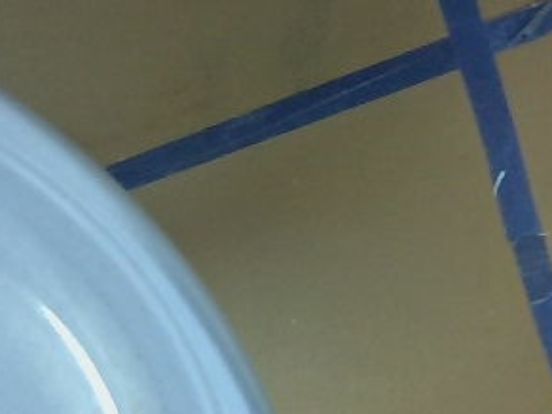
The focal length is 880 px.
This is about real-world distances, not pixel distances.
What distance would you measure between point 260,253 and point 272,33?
0.069m

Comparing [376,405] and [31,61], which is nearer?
[31,61]

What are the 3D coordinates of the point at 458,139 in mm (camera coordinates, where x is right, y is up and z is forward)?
(54, 20, 269)

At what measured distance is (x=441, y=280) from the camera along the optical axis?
0.930ft

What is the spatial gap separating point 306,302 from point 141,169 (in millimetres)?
69

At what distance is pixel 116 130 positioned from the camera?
0.273 metres

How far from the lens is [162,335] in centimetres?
17.7

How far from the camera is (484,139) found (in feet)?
0.880

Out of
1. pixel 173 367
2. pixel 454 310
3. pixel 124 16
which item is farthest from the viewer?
pixel 454 310

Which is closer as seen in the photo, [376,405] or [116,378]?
[116,378]

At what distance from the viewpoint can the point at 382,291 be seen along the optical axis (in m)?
0.286

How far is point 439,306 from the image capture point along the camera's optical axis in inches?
11.28

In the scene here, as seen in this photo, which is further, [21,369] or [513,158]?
[513,158]

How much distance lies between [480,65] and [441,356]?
3.74 inches

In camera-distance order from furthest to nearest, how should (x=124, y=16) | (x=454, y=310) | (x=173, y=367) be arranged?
(x=454, y=310), (x=124, y=16), (x=173, y=367)

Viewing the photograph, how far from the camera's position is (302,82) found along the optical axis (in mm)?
266

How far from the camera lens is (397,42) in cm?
26.1

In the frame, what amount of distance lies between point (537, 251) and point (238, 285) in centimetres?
9.5

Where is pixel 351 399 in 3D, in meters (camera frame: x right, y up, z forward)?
(0.026, -0.066, 0.299)

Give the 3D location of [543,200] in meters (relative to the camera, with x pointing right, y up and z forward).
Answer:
(0.081, 0.002, 0.273)

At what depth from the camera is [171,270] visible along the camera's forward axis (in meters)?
0.177

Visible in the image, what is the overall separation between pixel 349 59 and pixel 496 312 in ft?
0.308

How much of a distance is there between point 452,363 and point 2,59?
0.567 feet
